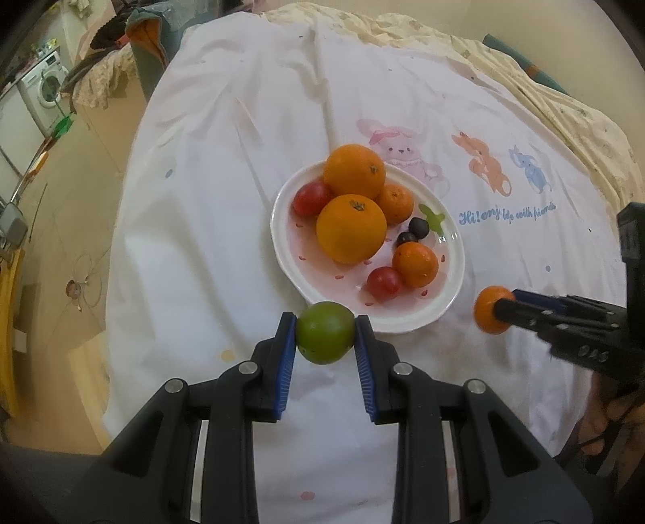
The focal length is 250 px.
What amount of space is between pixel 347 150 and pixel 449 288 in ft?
0.536

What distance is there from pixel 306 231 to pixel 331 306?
0.121 m

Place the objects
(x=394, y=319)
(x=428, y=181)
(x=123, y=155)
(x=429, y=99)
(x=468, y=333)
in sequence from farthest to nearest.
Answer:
(x=123, y=155)
(x=429, y=99)
(x=428, y=181)
(x=468, y=333)
(x=394, y=319)

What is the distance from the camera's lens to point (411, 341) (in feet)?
0.667

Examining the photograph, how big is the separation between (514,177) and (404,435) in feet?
1.529

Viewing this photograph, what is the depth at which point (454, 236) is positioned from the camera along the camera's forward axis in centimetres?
24.4

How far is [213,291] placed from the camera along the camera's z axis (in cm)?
17.7

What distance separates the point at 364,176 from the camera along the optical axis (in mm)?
217

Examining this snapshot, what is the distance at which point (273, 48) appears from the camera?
39.1 cm

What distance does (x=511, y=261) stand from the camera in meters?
0.256

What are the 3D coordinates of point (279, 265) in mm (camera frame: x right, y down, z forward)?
(-35, 5, 190)

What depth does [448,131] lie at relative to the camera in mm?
347

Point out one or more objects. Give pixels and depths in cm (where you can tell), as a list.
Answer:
- cloth (226, 225): 20.6 cm
- green fruit (325, 332): 10.8 cm
- washing machine (42, 91)
- white plate (407, 322): 18.9 cm

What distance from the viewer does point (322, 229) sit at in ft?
0.677

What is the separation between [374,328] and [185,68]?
1.422 ft

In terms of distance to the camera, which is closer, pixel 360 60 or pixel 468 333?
pixel 468 333

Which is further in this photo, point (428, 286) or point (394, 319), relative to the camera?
point (428, 286)

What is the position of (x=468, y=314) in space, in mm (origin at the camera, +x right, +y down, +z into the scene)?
(151, 58, 225)
